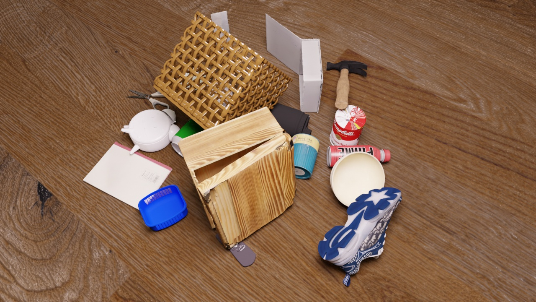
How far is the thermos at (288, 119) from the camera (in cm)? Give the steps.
Edge pixels: (270, 110), (308, 122)
Actual size across the line of sight ≈ 12.2 cm
Size in the image = √((308 − 270)² + (122 − 110)²) = 40 px
Focal length ≈ 380 px
Depth = focal length × actual size ÷ size in the image = 380 × 12.2 ÷ 40 = 115.9 cm
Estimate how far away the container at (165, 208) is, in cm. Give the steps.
Edge pixels: (143, 219), (183, 197)
Actual size across the line of sight ≈ 12.4 cm
Size in the image = √((183 − 143)² + (219 − 197)²) = 46 px
Depth = focal length × actual size ÷ size in the image = 380 × 12.4 ÷ 46 = 102.4 cm
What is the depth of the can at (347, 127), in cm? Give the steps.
Edge pixels: (348, 105), (348, 145)
Actual size across the line of sight ≈ 11.8 cm
Size in the image = 145 − 105 = 40 px
Depth = focal length × actual size ÷ size in the image = 380 × 11.8 ÷ 40 = 112.1 cm
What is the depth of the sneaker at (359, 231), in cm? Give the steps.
Edge pixels: (398, 189), (335, 264)
Actual size across the line of sight ≈ 24.9 cm
Size in the image = √((398 − 335)² + (264 − 189)²) = 98 px
Depth = focal length × actual size ÷ size in the image = 380 × 24.9 ÷ 98 = 96.6 cm
